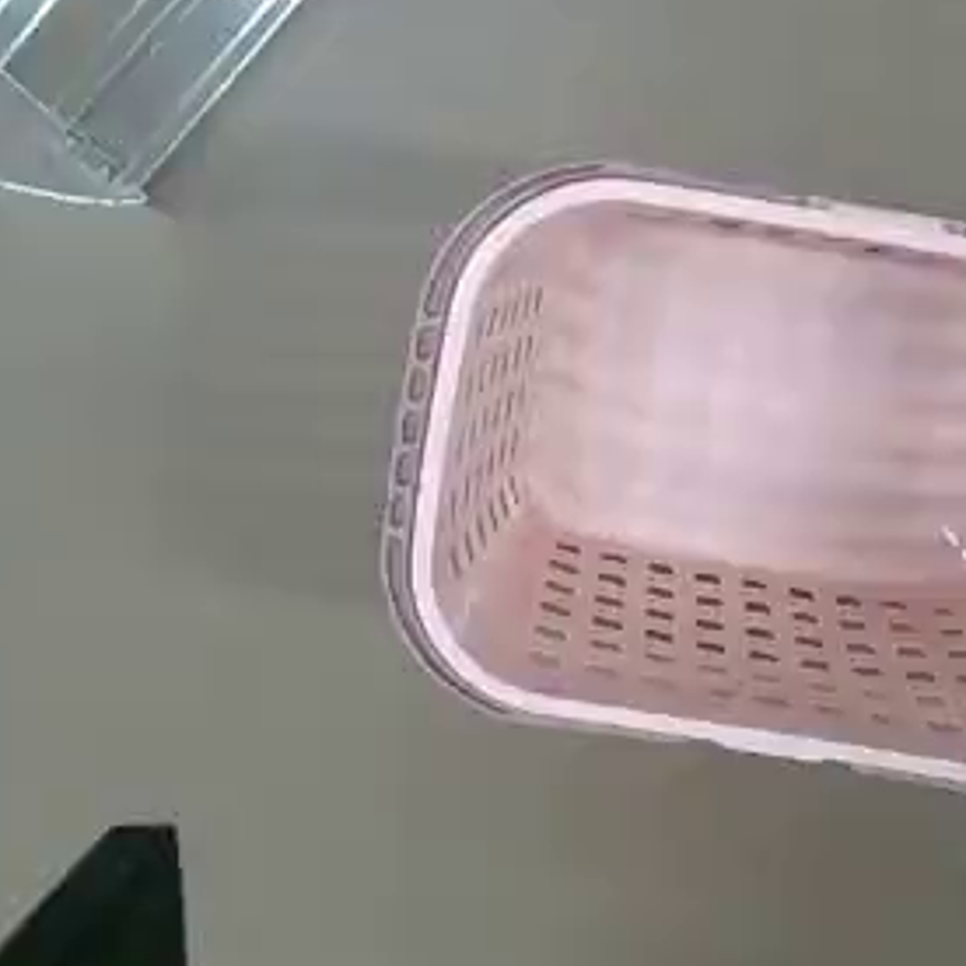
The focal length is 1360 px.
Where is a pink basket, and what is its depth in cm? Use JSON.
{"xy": [768, 477], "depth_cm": 64.4}
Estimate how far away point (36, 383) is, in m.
0.635
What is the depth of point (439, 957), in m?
0.694
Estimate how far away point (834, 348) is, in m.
0.632
